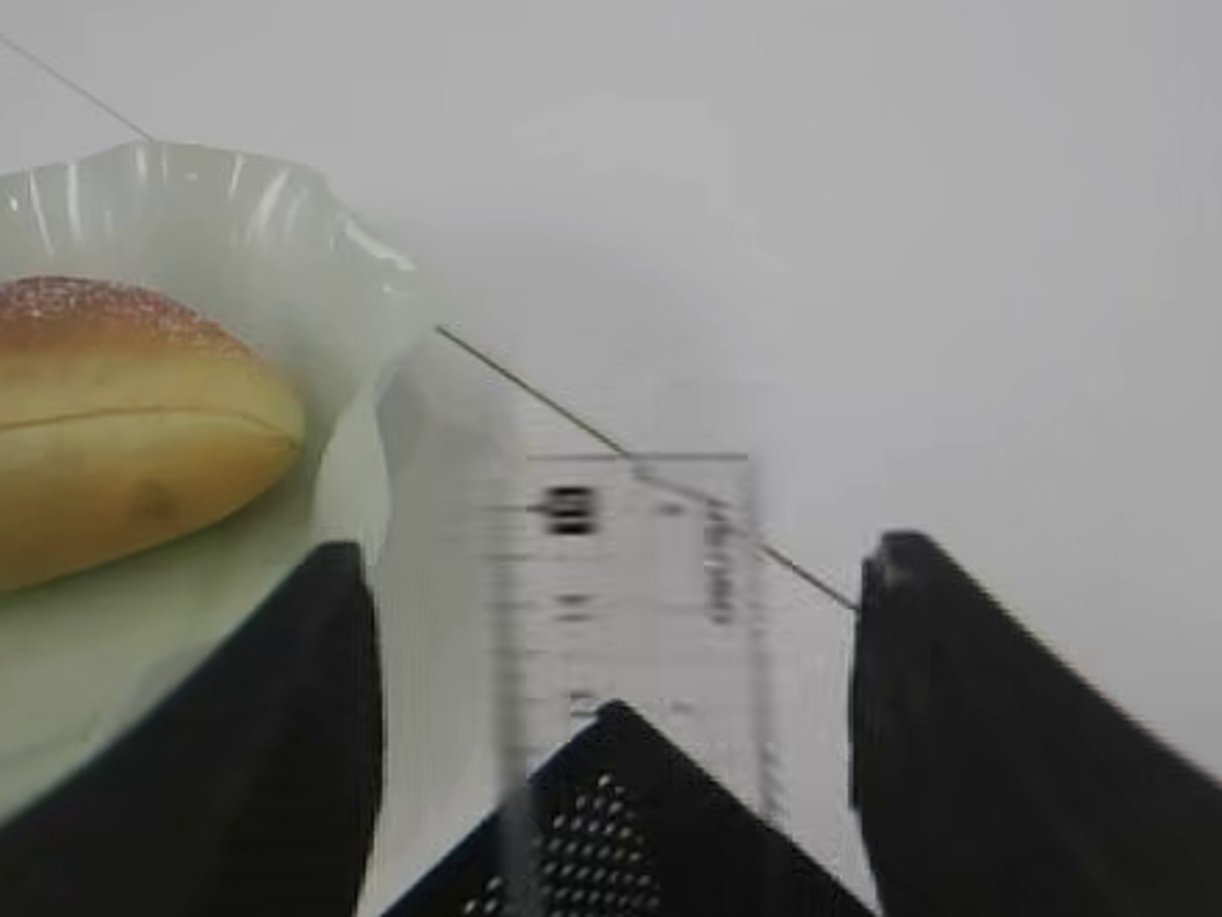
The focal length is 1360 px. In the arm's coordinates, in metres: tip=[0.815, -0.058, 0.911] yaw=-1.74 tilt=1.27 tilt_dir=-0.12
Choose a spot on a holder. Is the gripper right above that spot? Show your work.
Holder: at (644, 898)
Spot straight below the gripper: (666, 797)
Gap right in the picture ≈ -0.006 m
Gap up in the picture ≈ 0.000 m
Picture right, in the arm's axes = (cos(yaw), sin(yaw)) = (cos(-1.74), sin(-1.74)) = (-0.168, -0.986)
Picture up, in the arm's axes = (-sin(yaw), cos(yaw)) = (0.986, -0.168)
Move = gap right * picture right + gap up * picture up = -0.006 * (-0.168, -0.986) + 0.000 * (0.986, -0.168) = (0.001, 0.006) m
Target = tip + move = (0.815, -0.058) + (0.001, 0.006) = (0.816, -0.052) m
Length of the move = sqrt(0.001^2 + 0.006^2) = 0.006 m
Lined up (within 0.02 m)? 0.006 < 0.02, so yes
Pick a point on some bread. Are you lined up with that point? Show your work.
Bread: at (37, 430)
Spot straight below the gripper: (666, 797)
Gap right in the picture ≈ -0.140 m
Gap up in the picture ≈ 0.131 m
Picture right, in the arm's axes = (cos(yaw), sin(yaw)) = (cos(-1.74), sin(-1.74)) = (-0.168, -0.986)
Picture up, in the arm's axes = (-sin(yaw), cos(yaw)) = (0.986, -0.168)
Move = gap right * picture right + gap up * picture up = -0.140 * (-0.168, -0.986) + 0.131 * (0.986, -0.168) = (0.153, 0.116) m
Target = tip + move = (0.815, -0.058) + (0.153, 0.116) = (0.968, 0.058) m
Length of the move = sqrt(0.153^2 + 0.116^2) = 0.192 m
Lined up (within 0.02 m)? 0.192 >= 0.02, so no
